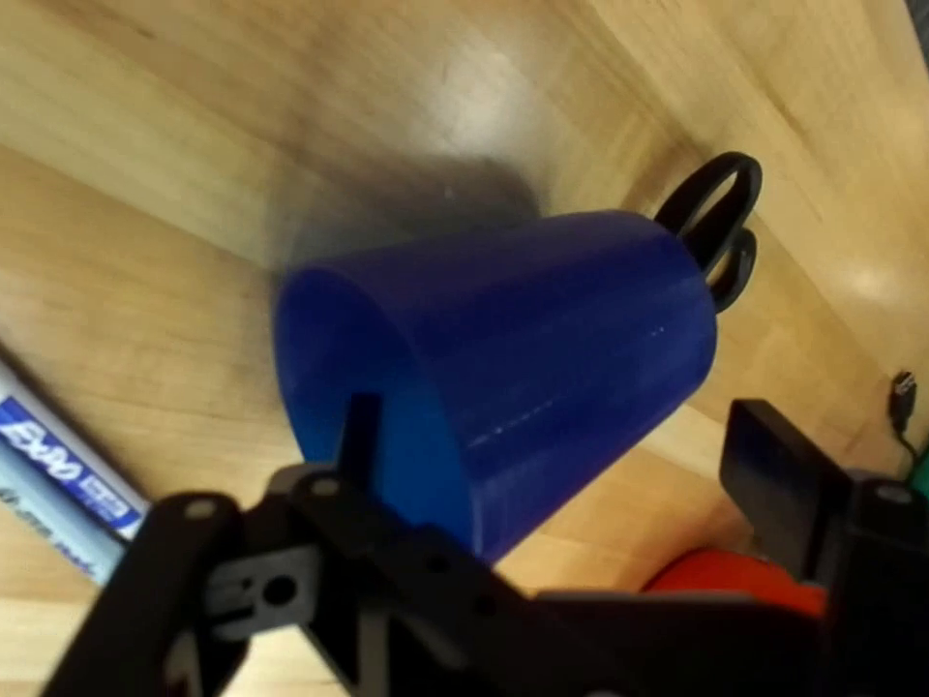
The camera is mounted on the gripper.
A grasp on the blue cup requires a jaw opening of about 7 cm.
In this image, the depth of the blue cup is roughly 15 cm.
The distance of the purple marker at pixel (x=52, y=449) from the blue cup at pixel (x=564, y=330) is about 12 cm.
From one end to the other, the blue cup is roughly 11 cm.
